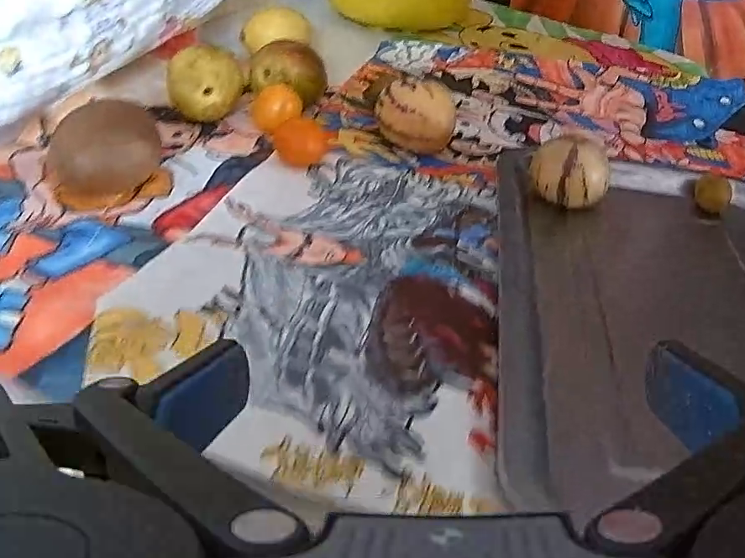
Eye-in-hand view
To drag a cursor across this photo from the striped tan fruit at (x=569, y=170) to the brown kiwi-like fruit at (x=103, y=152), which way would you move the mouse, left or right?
left
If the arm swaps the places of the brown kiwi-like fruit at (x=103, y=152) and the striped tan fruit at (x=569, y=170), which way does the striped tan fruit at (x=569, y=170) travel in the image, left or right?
left
